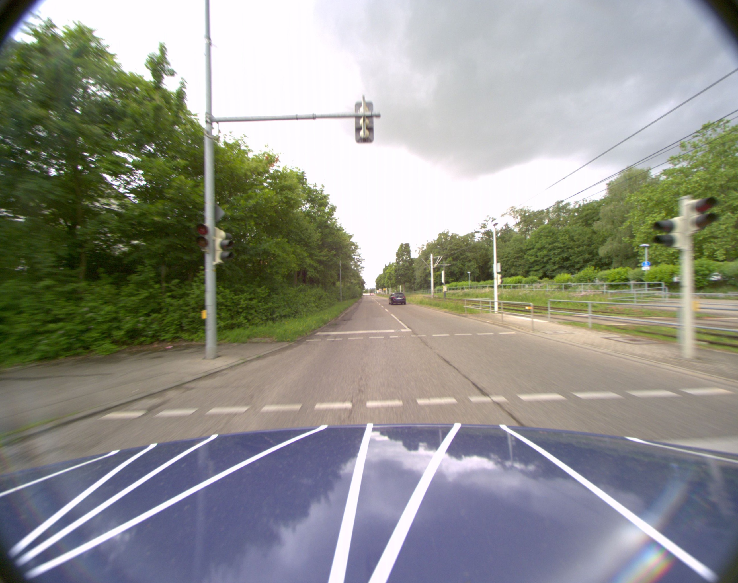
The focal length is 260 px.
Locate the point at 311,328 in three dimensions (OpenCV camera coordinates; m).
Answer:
(-2.33, 1.35, 10.20)

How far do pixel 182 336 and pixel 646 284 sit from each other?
30372 millimetres

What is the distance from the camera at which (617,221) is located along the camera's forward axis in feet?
131

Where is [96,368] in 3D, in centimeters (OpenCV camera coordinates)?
(-636, 171, 602)

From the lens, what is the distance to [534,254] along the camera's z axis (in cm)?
5974

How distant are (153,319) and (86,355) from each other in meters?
1.62

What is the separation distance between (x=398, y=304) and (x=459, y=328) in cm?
1891

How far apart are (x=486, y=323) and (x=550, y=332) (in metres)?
2.99

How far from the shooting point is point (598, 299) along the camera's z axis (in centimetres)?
1877

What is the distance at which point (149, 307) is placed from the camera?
8152 millimetres

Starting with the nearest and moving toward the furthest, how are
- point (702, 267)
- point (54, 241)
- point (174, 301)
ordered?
point (54, 241) < point (174, 301) < point (702, 267)

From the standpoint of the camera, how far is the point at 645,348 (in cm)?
671

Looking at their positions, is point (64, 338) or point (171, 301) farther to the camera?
point (171, 301)

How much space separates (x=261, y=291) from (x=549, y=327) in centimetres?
1174

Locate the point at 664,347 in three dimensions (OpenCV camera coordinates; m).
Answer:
(7.54, 1.35, 6.64)

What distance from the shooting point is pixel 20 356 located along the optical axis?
19.4 ft

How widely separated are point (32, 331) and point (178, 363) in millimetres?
3184

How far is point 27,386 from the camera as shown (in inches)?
193

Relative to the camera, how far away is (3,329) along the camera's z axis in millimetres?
5863

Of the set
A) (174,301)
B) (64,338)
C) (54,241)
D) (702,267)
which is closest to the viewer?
(64,338)

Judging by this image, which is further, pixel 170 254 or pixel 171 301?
pixel 171 301

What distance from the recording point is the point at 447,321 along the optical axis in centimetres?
1381
